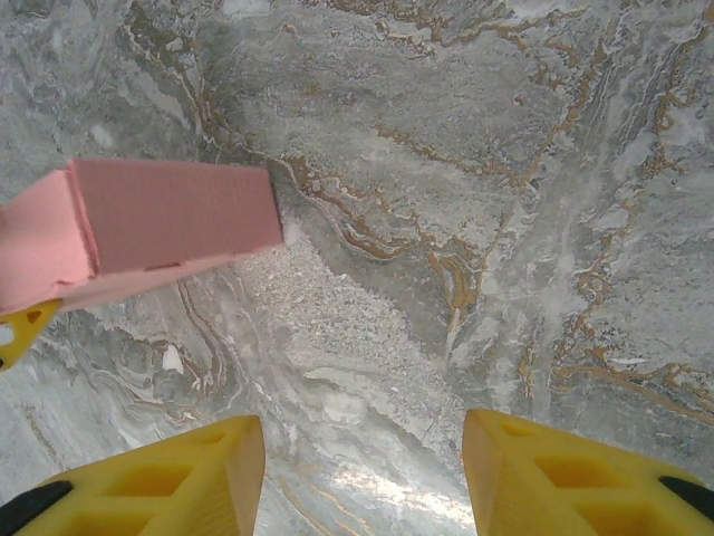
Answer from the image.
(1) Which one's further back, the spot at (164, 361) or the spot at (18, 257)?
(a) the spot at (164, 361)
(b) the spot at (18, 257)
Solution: a
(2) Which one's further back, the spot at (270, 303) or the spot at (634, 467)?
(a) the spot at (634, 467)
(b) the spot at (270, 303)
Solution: b
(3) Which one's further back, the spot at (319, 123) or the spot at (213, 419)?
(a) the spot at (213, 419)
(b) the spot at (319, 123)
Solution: a
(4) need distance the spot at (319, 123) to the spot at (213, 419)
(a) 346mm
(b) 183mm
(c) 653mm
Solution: b
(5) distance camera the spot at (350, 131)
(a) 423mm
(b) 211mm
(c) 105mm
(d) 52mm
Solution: b
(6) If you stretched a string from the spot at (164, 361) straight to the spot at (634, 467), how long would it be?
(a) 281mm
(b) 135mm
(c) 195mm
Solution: a
